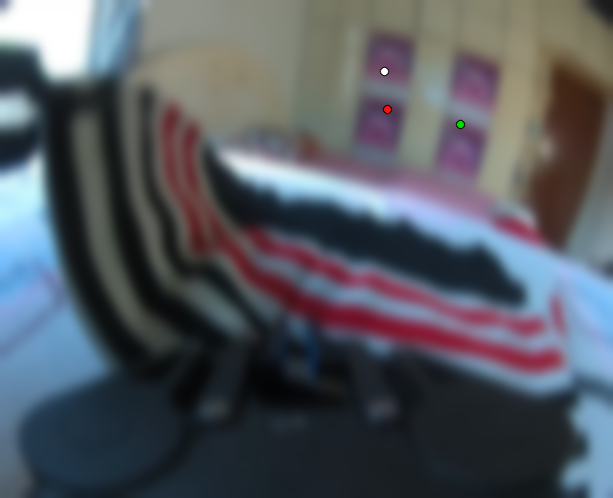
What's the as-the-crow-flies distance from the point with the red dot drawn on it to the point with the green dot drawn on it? Approx. 66 cm.
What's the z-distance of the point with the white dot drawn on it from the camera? Approx. 197 cm.
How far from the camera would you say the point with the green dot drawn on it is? Approx. 195 cm.
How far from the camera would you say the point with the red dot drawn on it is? Approx. 215 cm.
